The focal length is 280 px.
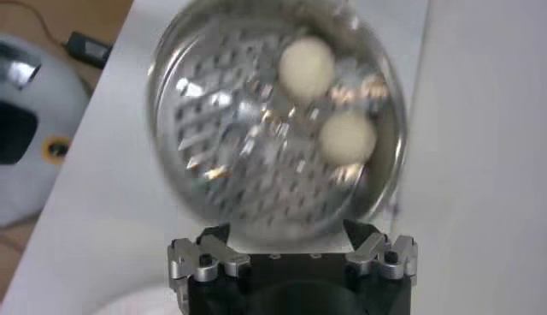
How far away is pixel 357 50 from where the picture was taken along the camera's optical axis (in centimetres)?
36.5

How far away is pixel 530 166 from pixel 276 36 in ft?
1.329

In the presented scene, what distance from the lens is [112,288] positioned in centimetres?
41.0

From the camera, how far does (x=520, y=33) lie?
473 mm

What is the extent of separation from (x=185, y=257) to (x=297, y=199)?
220mm

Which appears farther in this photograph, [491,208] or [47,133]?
[47,133]

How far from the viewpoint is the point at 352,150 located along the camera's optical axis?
0.366 meters

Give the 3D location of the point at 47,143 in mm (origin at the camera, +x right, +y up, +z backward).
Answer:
(-683, 58, -834)

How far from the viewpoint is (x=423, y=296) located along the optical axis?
18.51 inches

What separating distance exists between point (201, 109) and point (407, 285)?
0.280 m

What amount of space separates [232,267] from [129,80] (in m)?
0.420

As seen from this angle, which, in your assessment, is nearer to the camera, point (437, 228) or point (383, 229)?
point (437, 228)

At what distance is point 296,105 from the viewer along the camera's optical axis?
0.378 m

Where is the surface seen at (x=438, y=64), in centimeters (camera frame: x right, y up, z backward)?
(36.0, 21.6, -61.6)

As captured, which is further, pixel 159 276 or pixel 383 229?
pixel 383 229

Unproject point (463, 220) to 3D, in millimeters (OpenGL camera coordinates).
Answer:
(306, -94, -455)

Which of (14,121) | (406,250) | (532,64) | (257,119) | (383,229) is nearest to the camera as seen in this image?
(406,250)

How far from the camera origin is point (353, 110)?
15.18 inches

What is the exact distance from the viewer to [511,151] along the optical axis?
0.428 metres

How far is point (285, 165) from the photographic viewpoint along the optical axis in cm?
36.5

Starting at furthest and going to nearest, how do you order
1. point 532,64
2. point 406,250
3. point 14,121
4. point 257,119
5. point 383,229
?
point 14,121 → point 383,229 → point 532,64 → point 257,119 → point 406,250

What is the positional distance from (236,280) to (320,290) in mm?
44

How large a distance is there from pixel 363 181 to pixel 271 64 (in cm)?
19.7
